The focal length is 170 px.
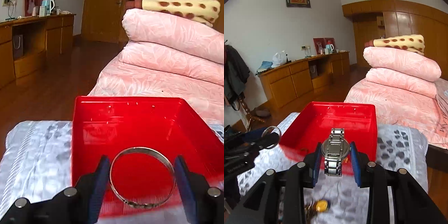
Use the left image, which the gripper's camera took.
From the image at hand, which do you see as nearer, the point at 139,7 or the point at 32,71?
the point at 139,7

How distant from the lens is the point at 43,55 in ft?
6.35

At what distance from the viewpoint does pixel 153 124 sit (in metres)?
0.41

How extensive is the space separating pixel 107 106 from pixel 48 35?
206.4 cm

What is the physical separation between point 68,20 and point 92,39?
5.109 feet

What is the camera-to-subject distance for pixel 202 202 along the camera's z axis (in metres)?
0.06

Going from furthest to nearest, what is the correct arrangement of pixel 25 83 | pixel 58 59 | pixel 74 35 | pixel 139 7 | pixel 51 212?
pixel 74 35 > pixel 58 59 > pixel 25 83 > pixel 139 7 > pixel 51 212

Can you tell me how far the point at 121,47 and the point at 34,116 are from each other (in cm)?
251.5

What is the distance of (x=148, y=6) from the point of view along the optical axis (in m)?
0.79

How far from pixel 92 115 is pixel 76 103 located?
0.188 feet

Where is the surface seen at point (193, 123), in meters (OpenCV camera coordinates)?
(0.175, 0.023, 0.341)

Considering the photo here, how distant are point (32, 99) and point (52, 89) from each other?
0.25 metres

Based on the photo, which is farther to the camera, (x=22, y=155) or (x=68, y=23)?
(x=68, y=23)

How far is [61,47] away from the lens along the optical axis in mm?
2435

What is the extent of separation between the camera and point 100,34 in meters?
3.73

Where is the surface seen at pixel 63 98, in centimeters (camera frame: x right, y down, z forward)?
(-42.7, -11.3, 145.8)

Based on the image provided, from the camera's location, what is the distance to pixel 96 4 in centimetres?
341.3

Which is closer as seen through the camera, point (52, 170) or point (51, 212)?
point (51, 212)

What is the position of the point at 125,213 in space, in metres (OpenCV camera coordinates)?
(0.014, 0.138, 0.207)

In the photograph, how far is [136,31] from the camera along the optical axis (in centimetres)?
82.4

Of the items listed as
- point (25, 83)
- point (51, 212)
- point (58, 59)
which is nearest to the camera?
point (51, 212)

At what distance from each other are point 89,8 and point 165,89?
3689 millimetres

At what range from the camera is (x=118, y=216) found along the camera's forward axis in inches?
8.42
